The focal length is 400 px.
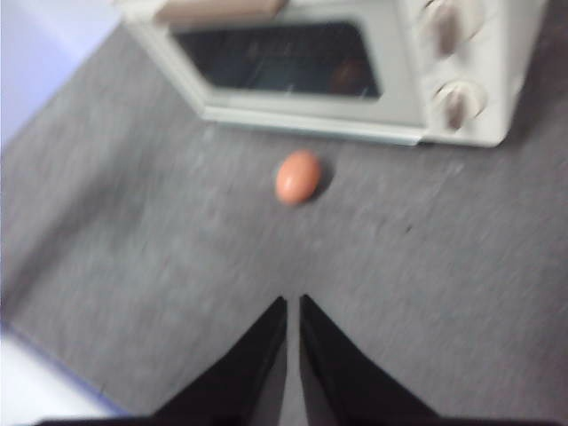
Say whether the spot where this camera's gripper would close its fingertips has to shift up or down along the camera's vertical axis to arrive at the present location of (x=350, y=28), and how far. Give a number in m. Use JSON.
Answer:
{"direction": "up", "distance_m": 0.172}

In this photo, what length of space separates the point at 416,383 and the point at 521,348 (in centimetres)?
7.6

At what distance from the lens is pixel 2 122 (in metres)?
0.764

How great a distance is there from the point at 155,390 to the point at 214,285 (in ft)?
0.350

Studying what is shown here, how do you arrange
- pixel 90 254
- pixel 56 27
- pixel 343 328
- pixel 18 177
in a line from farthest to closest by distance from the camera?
pixel 56 27 > pixel 18 177 > pixel 90 254 > pixel 343 328

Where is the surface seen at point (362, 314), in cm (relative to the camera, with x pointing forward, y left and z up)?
(33.4, -5.9, -8.6)

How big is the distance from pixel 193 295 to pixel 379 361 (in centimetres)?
19.7

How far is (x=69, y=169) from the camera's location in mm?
624

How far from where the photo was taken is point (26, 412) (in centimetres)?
40.5

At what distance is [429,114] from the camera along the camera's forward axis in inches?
13.58

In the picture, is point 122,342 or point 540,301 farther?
point 122,342

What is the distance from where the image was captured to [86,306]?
17.82 inches

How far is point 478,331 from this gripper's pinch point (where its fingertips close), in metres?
0.228

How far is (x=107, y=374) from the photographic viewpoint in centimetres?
39.4

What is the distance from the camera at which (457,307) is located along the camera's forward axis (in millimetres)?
310

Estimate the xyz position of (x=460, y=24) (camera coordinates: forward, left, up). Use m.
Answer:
(0.262, -0.110, 0.122)

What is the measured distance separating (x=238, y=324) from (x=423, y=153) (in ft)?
0.804

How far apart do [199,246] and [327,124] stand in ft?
0.630

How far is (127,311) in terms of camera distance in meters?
0.428

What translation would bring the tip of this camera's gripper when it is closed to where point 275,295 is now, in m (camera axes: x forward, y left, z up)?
(0.250, 0.016, -0.049)

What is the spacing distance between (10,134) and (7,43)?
173 millimetres

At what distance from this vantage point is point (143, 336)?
0.403 meters

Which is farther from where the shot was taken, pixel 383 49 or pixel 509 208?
pixel 509 208

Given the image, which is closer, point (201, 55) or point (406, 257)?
point (406, 257)

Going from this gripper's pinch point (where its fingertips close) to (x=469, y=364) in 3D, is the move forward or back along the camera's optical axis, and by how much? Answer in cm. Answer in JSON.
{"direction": "forward", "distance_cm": 16.4}

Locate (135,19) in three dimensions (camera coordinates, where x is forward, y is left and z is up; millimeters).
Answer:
(416, 161, 200)

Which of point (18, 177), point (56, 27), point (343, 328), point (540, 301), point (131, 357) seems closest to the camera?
point (540, 301)
